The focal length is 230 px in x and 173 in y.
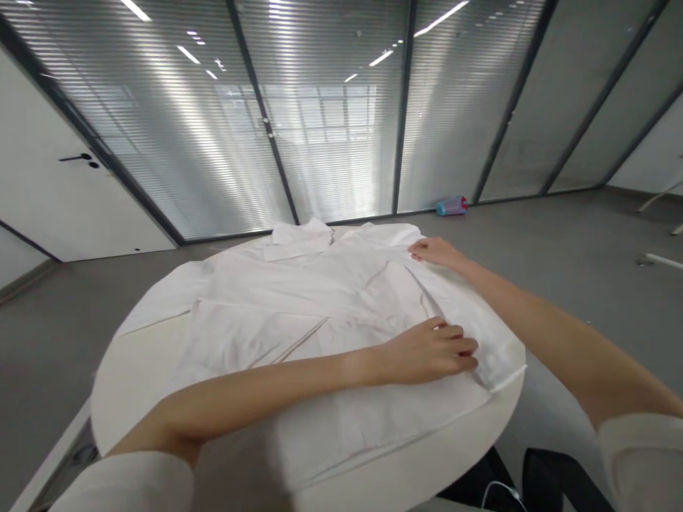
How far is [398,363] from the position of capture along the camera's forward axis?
250 millimetres

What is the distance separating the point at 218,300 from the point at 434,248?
18.76 inches

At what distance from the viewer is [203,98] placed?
3.05 metres

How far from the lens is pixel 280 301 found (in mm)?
490

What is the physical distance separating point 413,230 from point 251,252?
1.635 feet

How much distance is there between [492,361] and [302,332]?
0.32 m

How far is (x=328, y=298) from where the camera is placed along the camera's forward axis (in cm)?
48.3

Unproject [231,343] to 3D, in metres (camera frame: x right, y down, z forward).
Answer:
(-0.191, 0.201, 0.408)

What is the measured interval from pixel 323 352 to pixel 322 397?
0.289 ft

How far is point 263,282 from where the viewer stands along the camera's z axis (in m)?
0.55

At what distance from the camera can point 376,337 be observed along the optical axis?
1.272 ft

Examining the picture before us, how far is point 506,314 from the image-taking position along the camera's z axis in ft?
0.98

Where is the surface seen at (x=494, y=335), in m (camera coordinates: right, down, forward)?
(0.266, 0.184, 0.374)

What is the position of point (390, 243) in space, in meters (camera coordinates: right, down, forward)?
(0.145, -0.048, 0.648)

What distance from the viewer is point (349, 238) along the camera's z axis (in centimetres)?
69.0

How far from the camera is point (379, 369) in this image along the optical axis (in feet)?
0.83
